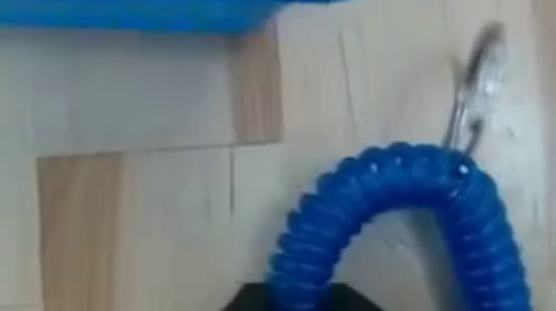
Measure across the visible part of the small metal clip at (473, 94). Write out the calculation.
Actual size: about 2.1 cm
Endpoints: (457, 148), (496, 21)
Apparent size = sqrt((496 - 457)^2 + (148 - 21)^2) = 133 px
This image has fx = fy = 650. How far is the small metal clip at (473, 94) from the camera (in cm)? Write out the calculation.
Distance from the camera = focal length * actual size / apparent size = 650 * 2.1 / 133 = 10.3 cm
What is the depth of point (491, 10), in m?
0.101
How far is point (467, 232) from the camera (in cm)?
9.4
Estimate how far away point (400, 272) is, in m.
0.100
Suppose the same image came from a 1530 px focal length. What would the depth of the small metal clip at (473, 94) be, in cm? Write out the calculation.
Distance from the camera = focal length * actual size / apparent size = 1530 * 2.1 / 133 = 24.2 cm
